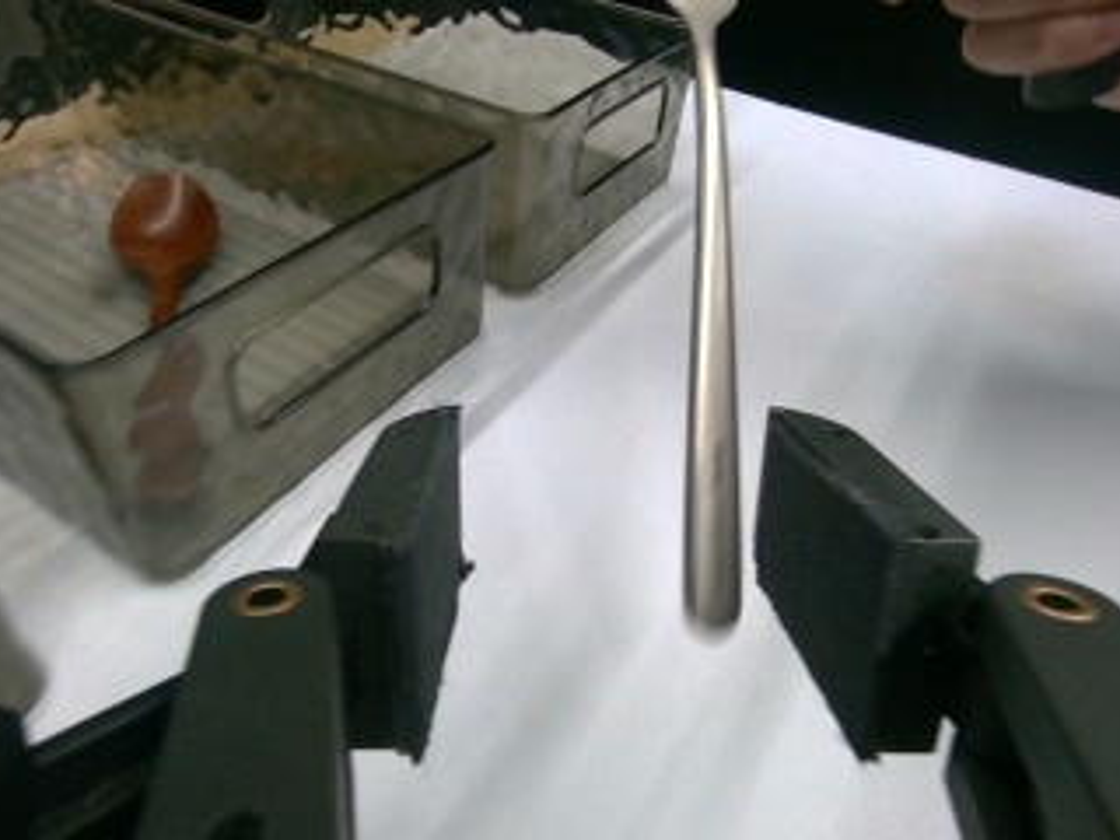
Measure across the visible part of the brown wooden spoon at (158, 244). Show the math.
Physical size ≈ 4.0 cm
Edges: (113, 216), (198, 270)
Size in the image = √((198 − 113)² + (270 − 216)²) = 101 px
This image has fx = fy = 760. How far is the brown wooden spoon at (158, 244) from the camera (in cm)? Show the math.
Depth = focal length × physical size ÷ size in the image = 760 × 4.0 ÷ 101 = 30.1 cm
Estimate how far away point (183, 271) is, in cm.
29.4
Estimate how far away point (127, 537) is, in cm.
19.2
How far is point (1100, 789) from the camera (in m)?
0.048
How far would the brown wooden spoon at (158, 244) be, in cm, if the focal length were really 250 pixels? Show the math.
Depth = focal length × physical size ÷ size in the image = 250 × 4.0 ÷ 101 = 9.9 cm
